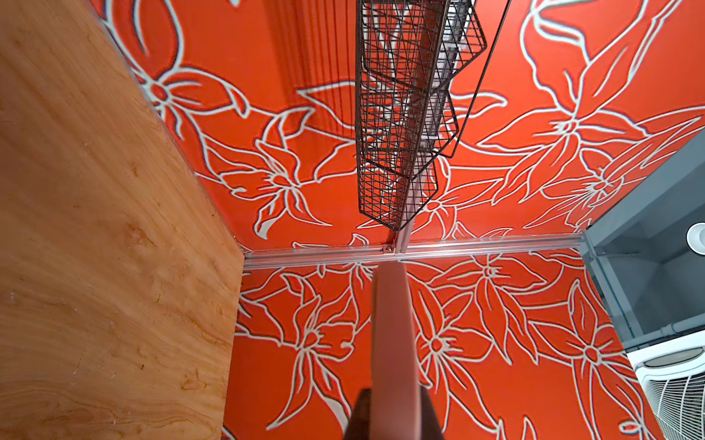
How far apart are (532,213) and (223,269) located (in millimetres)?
727

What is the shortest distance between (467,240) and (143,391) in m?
0.74

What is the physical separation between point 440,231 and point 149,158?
627mm

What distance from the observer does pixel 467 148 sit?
0.57 metres

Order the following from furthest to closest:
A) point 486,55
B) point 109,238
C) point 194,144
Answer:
point 194,144 → point 486,55 → point 109,238

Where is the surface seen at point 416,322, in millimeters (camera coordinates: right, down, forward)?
(164, 240, 773)

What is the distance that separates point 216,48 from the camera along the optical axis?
16.44 inches

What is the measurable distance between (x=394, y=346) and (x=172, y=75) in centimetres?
48.5

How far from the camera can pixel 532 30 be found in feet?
1.30

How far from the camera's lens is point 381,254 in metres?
0.85

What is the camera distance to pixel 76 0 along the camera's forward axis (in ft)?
1.08

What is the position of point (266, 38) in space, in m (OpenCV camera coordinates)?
(-0.104, -0.211, 0.409)

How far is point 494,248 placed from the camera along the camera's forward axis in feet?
2.81

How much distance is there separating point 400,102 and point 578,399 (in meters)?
0.73

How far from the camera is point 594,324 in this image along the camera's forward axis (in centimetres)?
74.8

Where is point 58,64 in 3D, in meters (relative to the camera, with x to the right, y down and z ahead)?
(-0.253, -0.126, 0.305)

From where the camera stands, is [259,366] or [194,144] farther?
[259,366]

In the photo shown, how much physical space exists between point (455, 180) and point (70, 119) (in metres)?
0.57

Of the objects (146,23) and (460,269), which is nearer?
(146,23)

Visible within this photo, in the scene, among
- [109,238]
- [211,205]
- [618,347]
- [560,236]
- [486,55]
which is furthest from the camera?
[560,236]

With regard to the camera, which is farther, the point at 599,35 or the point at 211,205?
the point at 211,205

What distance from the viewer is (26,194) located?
271 mm

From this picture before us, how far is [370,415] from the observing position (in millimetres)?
78
